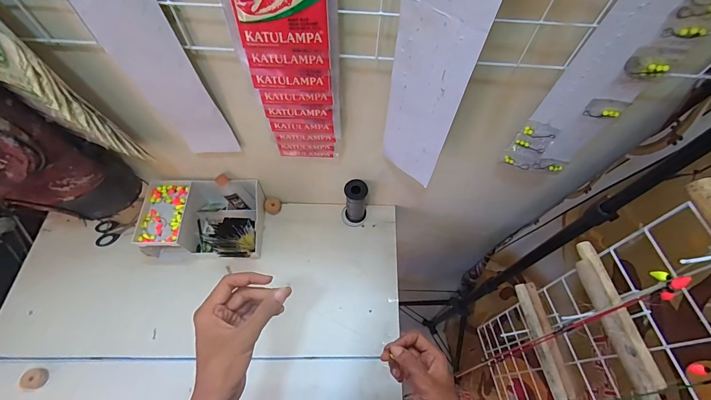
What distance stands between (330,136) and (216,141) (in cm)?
19.9

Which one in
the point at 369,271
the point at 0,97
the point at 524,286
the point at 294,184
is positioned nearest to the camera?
the point at 0,97

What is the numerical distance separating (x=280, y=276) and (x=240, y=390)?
14.15 inches

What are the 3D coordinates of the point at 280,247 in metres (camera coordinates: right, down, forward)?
(-0.168, 0.105, 0.745)

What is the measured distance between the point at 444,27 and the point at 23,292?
3.129 feet

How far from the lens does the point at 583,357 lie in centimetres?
50.0

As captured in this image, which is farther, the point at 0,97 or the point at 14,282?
the point at 14,282

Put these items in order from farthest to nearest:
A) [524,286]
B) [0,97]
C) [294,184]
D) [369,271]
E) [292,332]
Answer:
[294,184] → [369,271] → [292,332] → [524,286] → [0,97]

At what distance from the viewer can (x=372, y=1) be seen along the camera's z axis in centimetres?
37.5

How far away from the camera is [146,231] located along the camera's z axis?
67.7 cm

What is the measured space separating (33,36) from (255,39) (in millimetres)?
303

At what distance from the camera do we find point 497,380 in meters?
0.80

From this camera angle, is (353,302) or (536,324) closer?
(536,324)

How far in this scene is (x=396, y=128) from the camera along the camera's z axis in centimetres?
51.0

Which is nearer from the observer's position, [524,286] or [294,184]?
[524,286]

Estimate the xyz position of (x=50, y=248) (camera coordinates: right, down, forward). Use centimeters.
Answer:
(-68.3, 10.8, 74.3)

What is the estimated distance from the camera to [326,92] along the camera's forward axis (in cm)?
45.5

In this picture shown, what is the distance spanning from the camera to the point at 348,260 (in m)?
0.74

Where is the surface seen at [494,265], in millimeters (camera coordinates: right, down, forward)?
(376, 177, 901)

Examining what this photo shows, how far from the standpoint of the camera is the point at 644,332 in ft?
1.28

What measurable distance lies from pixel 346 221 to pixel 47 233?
2.228 ft

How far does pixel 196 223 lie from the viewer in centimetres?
71.3

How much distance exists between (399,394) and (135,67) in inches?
26.13
